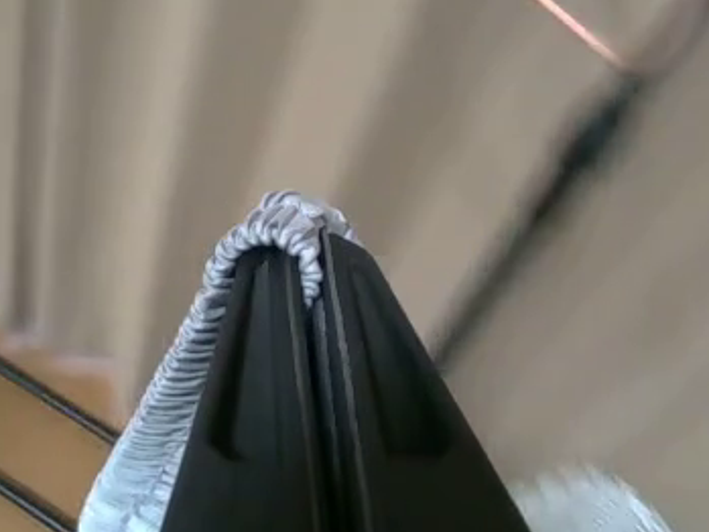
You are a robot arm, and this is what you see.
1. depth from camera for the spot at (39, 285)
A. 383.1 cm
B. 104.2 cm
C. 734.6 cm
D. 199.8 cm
B.
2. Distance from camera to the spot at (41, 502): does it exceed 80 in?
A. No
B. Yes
A.
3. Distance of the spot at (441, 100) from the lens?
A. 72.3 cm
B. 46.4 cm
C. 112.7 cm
A.
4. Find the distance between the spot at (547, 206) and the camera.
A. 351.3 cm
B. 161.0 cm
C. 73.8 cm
C.
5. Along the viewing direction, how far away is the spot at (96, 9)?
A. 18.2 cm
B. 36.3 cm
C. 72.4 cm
C.
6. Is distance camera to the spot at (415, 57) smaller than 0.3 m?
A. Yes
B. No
B.
